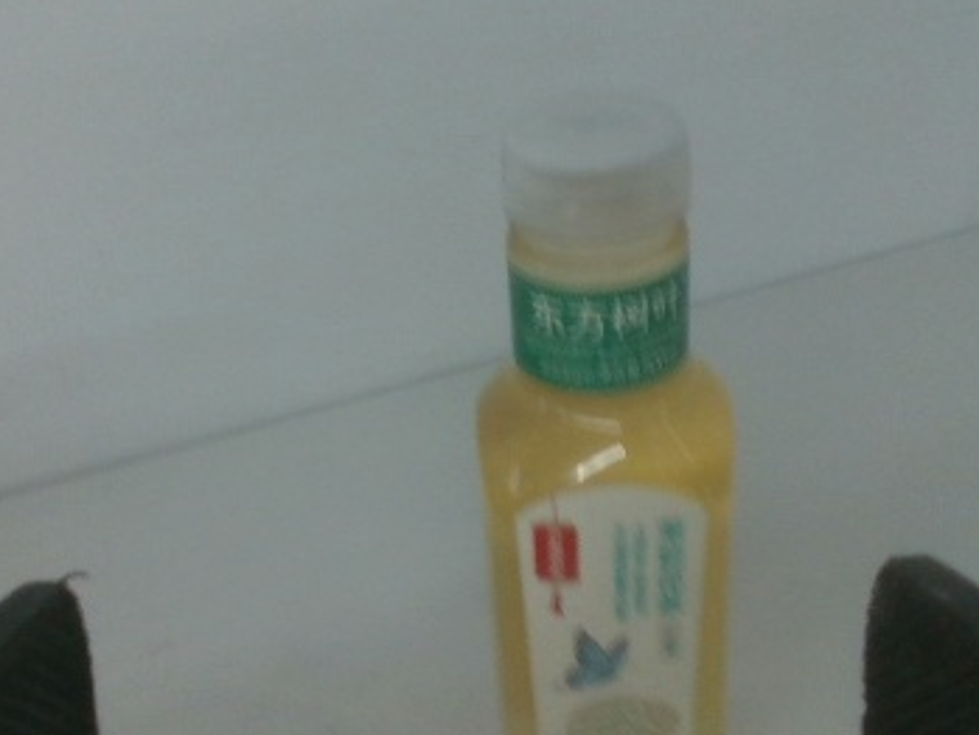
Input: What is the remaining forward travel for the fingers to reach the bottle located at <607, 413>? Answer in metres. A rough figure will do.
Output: Around 0.16 metres
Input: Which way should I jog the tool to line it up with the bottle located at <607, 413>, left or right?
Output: Right
